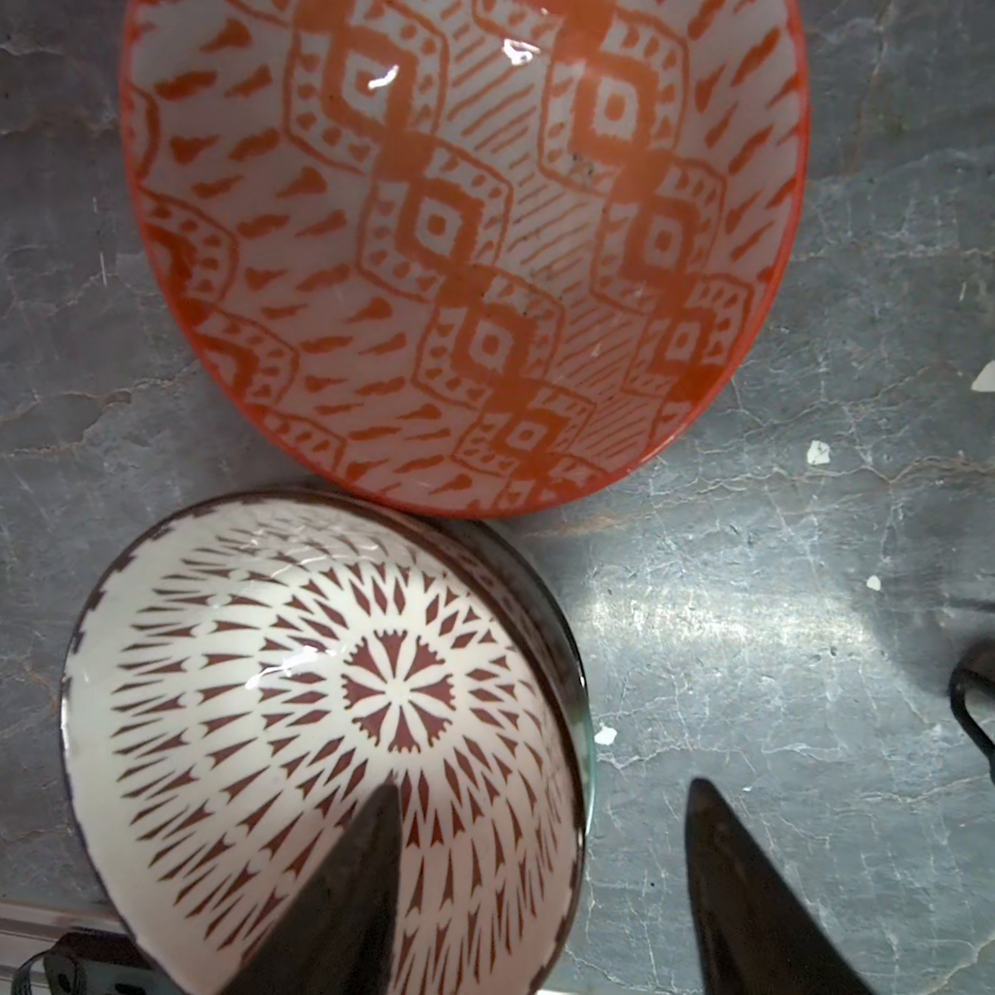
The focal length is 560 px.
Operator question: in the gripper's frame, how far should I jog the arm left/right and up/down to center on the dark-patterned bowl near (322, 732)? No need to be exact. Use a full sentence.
Aligning the claw with the dark-patterned bowl near (322, 732) in the tool frame takes 6 cm to the left and 4 cm down.
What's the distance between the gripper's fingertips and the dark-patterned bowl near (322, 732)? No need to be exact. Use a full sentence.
Distance from the claw tips to the dark-patterned bowl near (322, 732) is estimated at 9 cm.
